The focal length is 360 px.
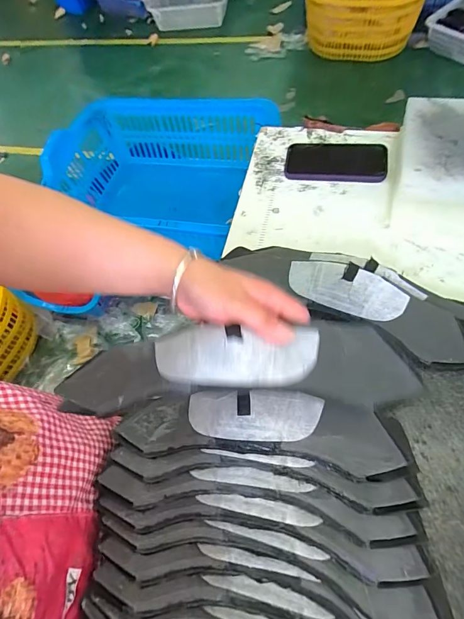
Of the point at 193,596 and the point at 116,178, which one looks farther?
the point at 116,178

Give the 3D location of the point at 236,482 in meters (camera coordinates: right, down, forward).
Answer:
(0.004, 0.169, 0.350)

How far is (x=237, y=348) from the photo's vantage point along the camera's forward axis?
31.0 cm

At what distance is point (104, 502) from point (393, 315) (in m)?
0.385

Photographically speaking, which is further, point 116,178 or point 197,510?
point 116,178

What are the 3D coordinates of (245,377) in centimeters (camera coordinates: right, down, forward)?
(1.2, 5.8, 30.5)

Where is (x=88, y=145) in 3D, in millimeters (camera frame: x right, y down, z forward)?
(-396, -452, 987)

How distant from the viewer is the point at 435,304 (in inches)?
17.19

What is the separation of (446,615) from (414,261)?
1.253 feet

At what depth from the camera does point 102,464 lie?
1.355ft

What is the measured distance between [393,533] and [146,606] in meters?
0.235

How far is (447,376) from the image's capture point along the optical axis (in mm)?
406

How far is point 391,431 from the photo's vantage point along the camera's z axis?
374 millimetres

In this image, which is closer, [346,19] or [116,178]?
[116,178]

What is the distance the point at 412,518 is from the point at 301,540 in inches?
4.26

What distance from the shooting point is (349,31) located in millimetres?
1437

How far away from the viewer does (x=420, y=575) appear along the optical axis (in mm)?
314

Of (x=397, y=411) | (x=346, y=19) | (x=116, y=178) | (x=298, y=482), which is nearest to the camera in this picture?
(x=298, y=482)

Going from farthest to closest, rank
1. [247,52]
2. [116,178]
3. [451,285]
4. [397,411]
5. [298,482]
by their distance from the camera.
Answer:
[247,52], [116,178], [451,285], [397,411], [298,482]

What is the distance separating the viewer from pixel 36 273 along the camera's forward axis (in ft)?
1.010

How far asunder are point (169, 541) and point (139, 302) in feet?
3.336

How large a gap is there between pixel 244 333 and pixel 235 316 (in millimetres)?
17

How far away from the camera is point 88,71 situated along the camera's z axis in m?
2.250
